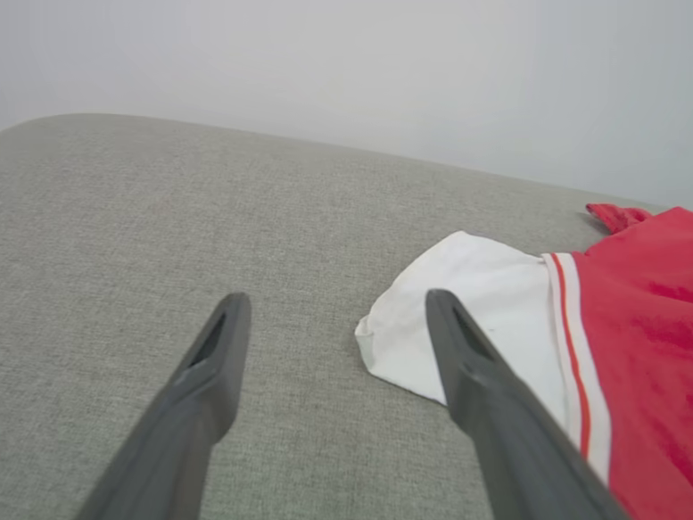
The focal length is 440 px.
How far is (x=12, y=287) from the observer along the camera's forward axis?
23.0 centimetres

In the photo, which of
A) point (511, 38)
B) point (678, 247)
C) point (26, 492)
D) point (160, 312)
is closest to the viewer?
point (26, 492)

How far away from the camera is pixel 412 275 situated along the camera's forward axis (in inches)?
9.61

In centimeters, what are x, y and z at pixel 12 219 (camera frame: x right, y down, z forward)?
(-21.5, -2.6, 27.6)

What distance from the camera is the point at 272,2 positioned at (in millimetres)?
466

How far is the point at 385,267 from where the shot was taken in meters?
0.28

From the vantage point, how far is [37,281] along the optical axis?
0.769ft

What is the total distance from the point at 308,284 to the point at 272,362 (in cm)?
5.7

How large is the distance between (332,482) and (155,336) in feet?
0.35

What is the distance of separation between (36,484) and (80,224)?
16.5 centimetres

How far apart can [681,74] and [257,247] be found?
1.786 feet

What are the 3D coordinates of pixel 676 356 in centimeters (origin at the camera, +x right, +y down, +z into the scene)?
(17.7, 5.2, 23.8)

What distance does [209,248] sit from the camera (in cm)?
27.0

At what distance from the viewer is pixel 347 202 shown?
0.33m

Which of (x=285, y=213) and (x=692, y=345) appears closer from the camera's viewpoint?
(x=692, y=345)

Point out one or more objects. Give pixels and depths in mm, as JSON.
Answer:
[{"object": "plain pale wall", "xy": [343, 20], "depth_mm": 474}]

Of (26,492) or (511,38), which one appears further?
(511,38)

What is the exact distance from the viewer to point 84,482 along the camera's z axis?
0.17 m
